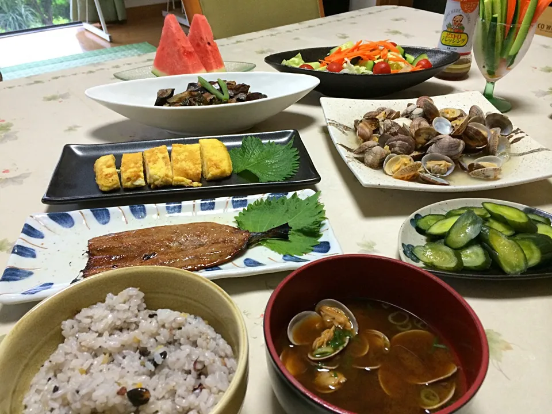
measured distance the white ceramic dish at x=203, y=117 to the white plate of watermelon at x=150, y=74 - 0.205 meters
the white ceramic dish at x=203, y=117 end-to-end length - 0.294 meters
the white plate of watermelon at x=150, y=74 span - 0.213 meters
